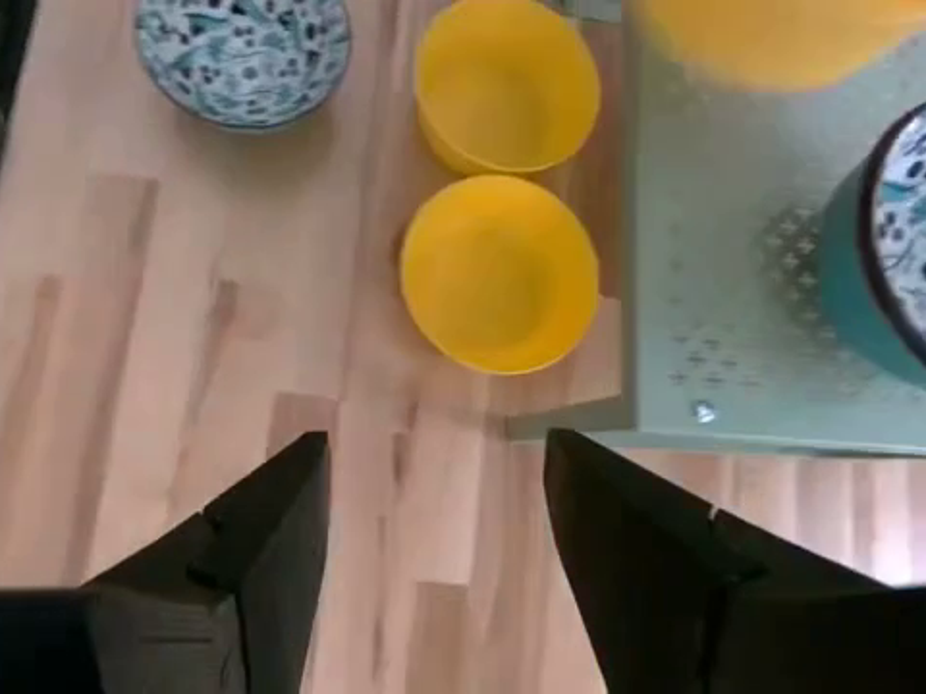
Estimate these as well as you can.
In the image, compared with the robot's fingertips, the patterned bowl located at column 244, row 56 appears higher.
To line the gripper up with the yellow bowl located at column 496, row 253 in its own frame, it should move 6 centimetres to the right and 3 centimetres down.
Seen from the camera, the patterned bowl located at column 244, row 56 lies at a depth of 40 centimetres.
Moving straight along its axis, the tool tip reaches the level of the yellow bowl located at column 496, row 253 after 31 centimetres.
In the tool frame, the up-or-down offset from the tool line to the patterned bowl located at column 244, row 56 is 9 centimetres up.
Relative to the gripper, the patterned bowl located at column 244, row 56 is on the left.
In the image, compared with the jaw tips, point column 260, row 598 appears lower.
